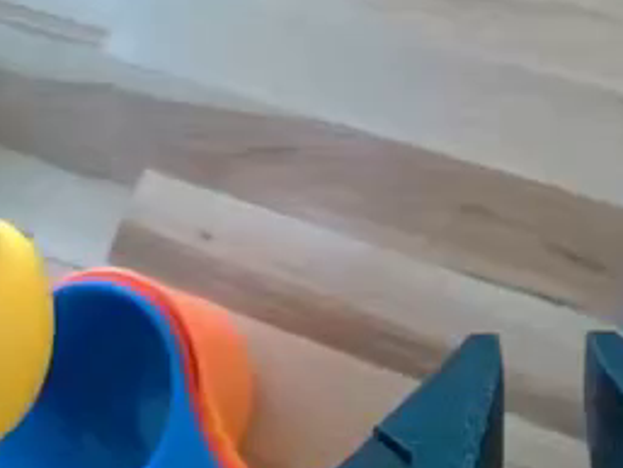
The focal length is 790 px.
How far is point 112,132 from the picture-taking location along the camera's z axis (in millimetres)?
381

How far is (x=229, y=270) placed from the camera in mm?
343

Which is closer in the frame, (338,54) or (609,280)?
(609,280)

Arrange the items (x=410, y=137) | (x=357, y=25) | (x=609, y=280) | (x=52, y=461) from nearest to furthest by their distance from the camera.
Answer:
(x=609, y=280)
(x=52, y=461)
(x=410, y=137)
(x=357, y=25)

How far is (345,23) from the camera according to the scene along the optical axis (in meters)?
0.35

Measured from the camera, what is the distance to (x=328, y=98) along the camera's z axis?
344 mm

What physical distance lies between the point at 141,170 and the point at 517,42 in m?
0.17

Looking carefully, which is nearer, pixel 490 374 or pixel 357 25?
pixel 490 374

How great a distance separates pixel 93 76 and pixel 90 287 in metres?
0.14

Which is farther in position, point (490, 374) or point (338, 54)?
point (338, 54)

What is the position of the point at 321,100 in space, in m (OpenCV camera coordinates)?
(0.006, -0.057, 0.345)

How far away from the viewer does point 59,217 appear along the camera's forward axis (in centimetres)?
38.1

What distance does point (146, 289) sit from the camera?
0.971 feet

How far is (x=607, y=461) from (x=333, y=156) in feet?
0.84

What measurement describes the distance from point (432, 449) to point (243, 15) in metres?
0.32

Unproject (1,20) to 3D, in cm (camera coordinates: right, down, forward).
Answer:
(-14.7, -10.4, 42.1)

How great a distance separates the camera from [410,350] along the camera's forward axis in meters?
0.31

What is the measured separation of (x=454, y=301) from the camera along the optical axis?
0.995 ft

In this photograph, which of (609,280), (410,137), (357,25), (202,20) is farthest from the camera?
(202,20)

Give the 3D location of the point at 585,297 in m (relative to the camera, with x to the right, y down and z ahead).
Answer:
(0.103, 0.024, 0.284)

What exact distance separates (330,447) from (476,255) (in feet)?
0.31

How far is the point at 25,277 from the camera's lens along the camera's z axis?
232mm

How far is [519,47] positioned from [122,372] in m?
0.20
